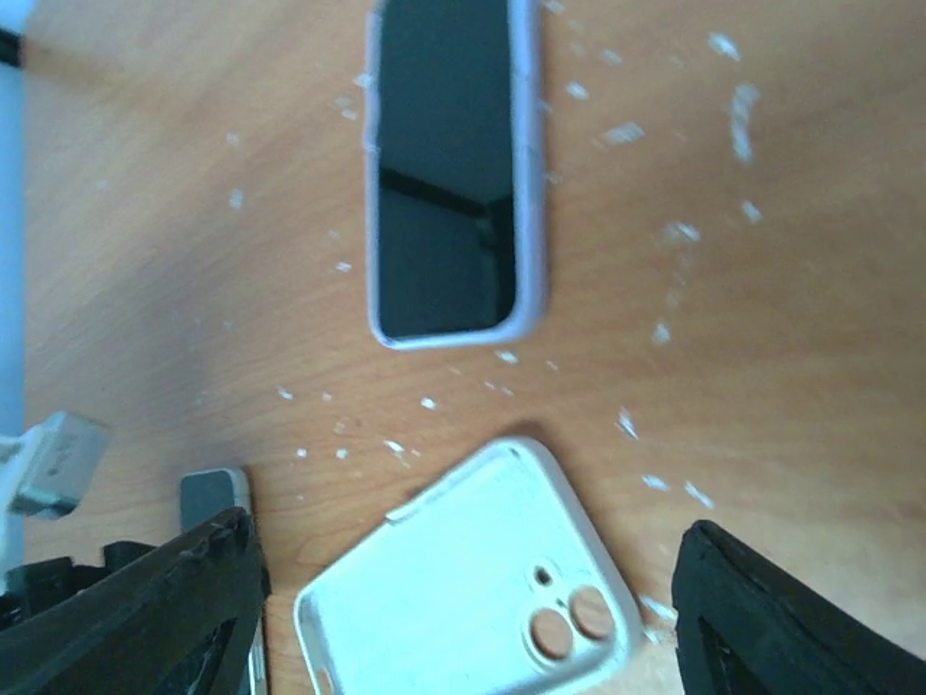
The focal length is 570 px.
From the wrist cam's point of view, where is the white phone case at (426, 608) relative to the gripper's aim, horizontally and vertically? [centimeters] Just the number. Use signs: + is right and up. [-1.6, -11.4]
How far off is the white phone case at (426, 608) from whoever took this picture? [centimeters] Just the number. 21.3
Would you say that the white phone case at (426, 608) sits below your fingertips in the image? yes
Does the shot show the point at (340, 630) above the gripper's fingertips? no
